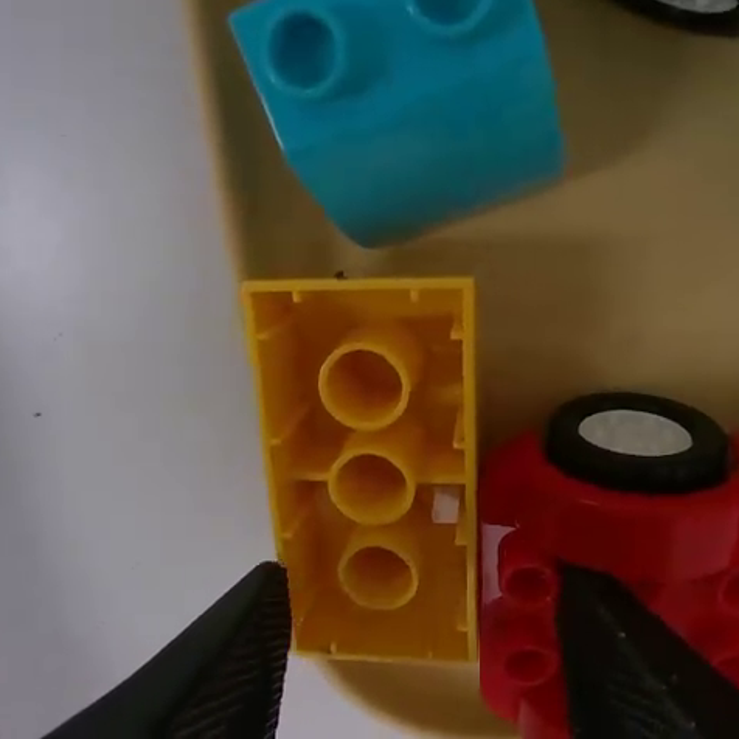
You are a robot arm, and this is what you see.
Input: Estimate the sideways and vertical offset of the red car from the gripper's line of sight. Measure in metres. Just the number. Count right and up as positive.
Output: +0.038, +0.020
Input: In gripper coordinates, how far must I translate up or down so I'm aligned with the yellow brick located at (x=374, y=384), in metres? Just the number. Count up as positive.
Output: +0.032
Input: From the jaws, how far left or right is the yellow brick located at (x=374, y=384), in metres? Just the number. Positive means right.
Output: -0.007
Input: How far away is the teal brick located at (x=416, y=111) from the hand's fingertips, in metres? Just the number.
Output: 0.069
